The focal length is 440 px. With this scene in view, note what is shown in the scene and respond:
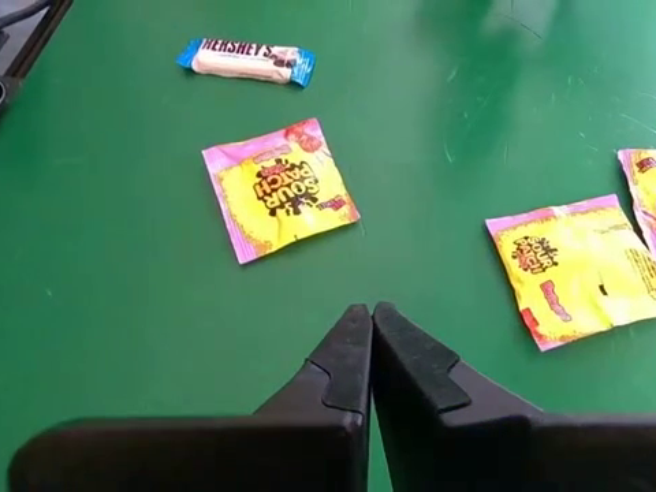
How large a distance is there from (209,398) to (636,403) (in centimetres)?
21.5

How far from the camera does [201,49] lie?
31.6 cm

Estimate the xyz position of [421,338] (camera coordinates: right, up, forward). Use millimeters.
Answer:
(17, -17, 82)

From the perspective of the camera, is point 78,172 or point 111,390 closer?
point 111,390

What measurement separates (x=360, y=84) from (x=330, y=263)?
0.139 metres

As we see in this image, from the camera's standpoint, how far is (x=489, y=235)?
0.259m

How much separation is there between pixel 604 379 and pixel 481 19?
0.883 feet

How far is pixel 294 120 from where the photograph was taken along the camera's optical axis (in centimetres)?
29.9

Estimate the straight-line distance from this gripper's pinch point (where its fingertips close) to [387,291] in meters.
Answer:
0.139

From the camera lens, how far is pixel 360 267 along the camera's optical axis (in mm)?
252

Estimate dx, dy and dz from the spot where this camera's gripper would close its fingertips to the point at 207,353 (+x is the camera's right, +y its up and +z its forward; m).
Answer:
(-0.075, -0.038, 0.125)

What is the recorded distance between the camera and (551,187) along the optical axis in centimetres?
27.3

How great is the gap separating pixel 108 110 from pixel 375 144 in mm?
186

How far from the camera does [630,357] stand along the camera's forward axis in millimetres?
228

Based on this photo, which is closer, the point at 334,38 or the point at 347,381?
the point at 347,381

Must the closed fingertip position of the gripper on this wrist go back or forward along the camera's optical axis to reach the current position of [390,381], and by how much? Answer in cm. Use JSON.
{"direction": "back", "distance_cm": 2.9}

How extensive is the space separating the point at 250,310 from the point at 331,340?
16.8cm

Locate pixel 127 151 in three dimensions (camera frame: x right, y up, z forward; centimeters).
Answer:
(-13.1, 6.2, 29.1)

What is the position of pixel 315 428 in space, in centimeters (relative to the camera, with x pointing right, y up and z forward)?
(-0.1, -1.4, 3.4)

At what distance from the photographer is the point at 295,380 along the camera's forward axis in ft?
0.217

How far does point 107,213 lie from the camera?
271 mm

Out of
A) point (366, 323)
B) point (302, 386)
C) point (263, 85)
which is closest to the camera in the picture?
point (302, 386)

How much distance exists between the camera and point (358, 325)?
0.088 metres

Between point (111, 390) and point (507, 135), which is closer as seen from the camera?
point (111, 390)

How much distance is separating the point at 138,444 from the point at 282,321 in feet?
0.682

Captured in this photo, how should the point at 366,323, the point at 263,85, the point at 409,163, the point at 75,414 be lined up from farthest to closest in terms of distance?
the point at 263,85, the point at 409,163, the point at 75,414, the point at 366,323

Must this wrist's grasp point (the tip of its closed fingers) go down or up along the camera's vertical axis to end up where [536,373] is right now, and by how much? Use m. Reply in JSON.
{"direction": "down", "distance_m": 0.047}
